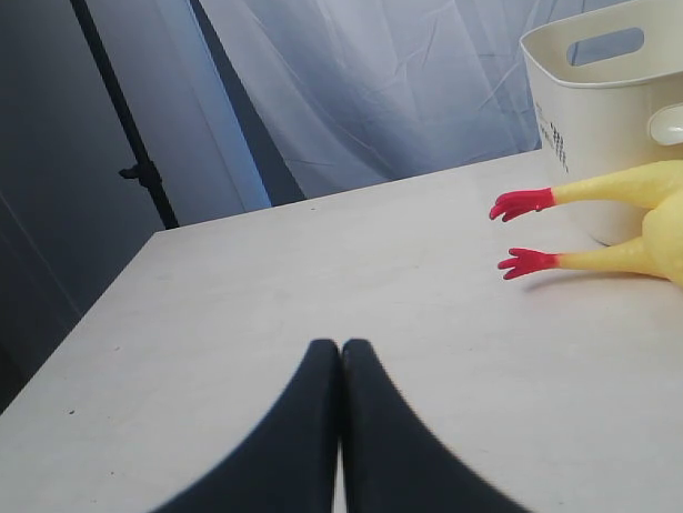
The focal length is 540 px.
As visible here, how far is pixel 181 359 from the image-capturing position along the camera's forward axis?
0.50 meters

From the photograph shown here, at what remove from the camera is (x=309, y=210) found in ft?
2.29

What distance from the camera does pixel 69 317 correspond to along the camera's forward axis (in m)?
1.43

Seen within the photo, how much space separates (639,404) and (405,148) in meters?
0.61

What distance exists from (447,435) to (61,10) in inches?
40.84

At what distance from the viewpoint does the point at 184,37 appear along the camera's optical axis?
37.47 inches

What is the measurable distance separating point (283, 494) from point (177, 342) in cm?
48.4

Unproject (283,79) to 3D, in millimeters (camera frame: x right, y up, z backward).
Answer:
(-93, 286, -872)

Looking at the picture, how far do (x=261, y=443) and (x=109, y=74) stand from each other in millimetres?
809

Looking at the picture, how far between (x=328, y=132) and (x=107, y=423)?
0.61m

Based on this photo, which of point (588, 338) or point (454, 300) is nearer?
point (588, 338)

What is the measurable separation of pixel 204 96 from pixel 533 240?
73.1cm

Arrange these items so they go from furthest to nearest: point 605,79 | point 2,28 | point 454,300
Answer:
point 2,28
point 605,79
point 454,300

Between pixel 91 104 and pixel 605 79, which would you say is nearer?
pixel 605 79

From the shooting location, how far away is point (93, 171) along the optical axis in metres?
1.18

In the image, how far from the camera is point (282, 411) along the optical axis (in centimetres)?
8.6

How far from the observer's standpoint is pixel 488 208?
0.57m

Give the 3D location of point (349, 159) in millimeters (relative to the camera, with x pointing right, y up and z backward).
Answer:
(14, 171, -952)

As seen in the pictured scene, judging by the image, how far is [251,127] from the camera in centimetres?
98.9

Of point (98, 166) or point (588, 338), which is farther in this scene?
point (98, 166)

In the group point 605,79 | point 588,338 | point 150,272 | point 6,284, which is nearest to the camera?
point 588,338

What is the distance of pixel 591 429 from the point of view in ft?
1.06

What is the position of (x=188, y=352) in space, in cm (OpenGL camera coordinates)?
(-14.0, -8.7, -50.3)
